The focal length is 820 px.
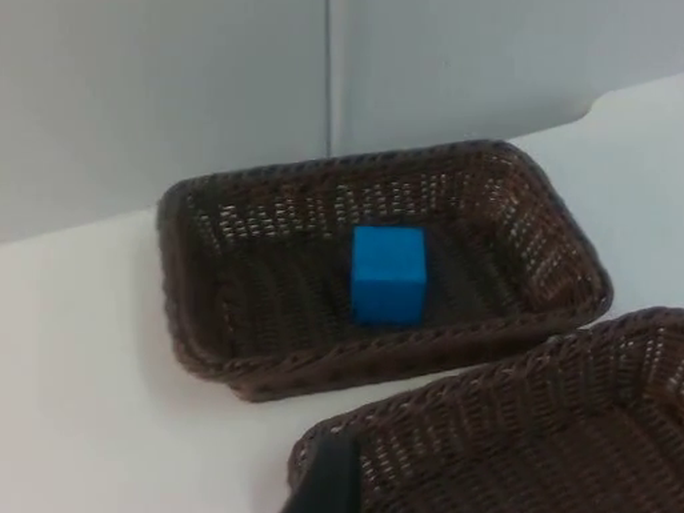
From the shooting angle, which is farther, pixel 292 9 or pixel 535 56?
pixel 535 56

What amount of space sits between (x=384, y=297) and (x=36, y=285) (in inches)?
10.83

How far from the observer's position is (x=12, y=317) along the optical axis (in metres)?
0.61

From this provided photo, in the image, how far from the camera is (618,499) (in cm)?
49.9

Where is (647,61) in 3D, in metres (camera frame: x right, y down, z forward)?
(0.302, -0.193, 0.821)

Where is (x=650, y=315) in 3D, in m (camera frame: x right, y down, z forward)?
(0.199, 0.038, 0.532)

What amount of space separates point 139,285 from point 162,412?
0.12 metres

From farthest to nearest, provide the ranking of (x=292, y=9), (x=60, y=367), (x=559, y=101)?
(x=559, y=101)
(x=292, y=9)
(x=60, y=367)

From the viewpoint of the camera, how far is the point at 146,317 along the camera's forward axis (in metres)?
0.61

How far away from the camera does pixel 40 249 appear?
2.165ft

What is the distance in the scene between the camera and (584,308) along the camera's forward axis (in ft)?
1.75

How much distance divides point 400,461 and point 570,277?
183 millimetres

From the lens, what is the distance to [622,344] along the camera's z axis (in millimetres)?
526

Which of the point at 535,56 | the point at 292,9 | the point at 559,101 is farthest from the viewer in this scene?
the point at 559,101

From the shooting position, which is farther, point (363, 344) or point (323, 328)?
point (323, 328)

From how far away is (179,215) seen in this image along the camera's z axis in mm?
592

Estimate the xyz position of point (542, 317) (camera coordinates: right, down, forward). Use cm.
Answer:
(12.9, 4.0, 52.9)

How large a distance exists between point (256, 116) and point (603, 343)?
0.33 m

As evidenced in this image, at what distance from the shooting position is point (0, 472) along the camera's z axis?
0.52 meters

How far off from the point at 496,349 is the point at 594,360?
0.199ft

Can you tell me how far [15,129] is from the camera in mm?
595

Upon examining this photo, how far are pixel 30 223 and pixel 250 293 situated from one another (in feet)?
0.64
